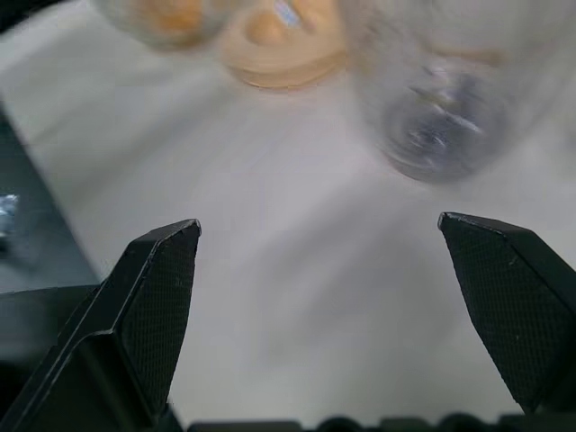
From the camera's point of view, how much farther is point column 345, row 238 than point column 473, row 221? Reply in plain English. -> Point column 345, row 238 sits 12.0 cm further back.
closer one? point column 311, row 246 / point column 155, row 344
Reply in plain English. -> The closer one is point column 155, row 344.
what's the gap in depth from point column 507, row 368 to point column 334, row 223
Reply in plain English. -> It's 14.3 cm farther away.
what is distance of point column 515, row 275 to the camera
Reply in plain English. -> Close to 7.1 cm.
